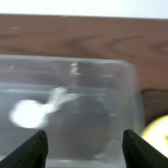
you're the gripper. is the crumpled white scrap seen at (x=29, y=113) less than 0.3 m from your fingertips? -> Yes
